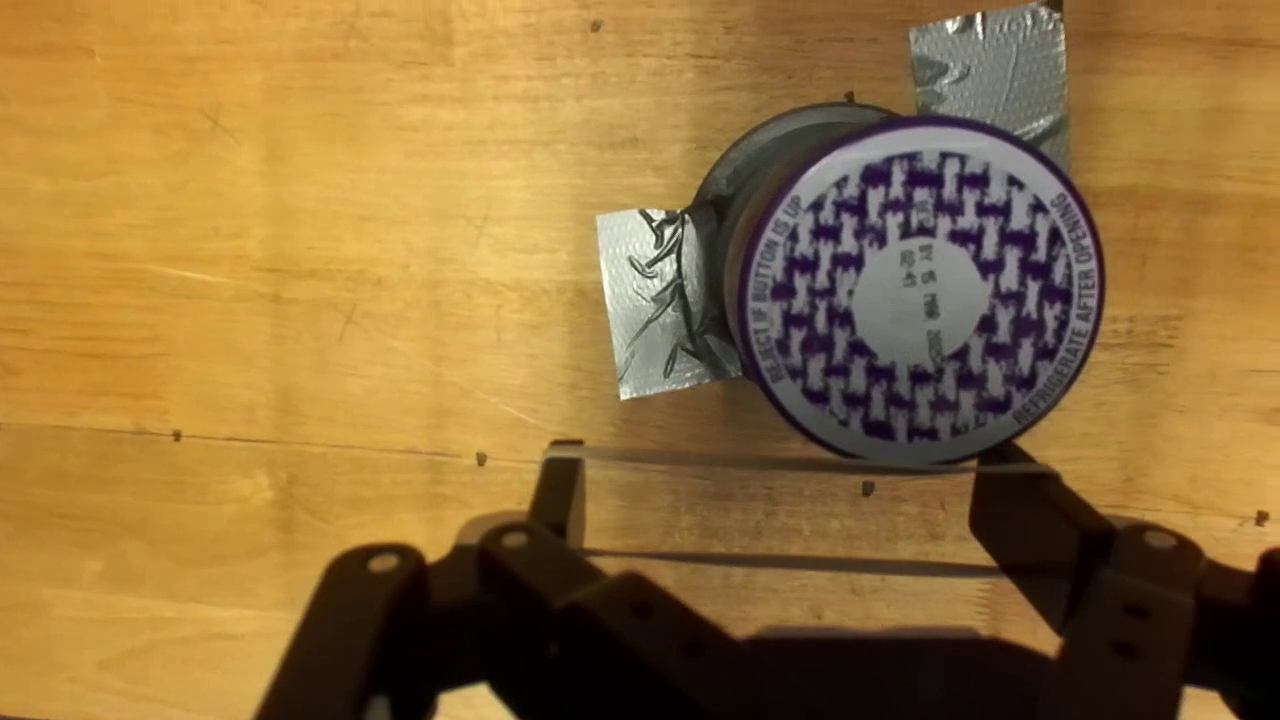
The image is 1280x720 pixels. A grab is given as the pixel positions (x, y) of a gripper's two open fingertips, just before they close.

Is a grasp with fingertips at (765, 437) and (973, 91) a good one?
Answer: Yes

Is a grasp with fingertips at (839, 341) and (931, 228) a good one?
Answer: No

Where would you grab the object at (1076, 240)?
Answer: [[790, 454], [992, 96]]

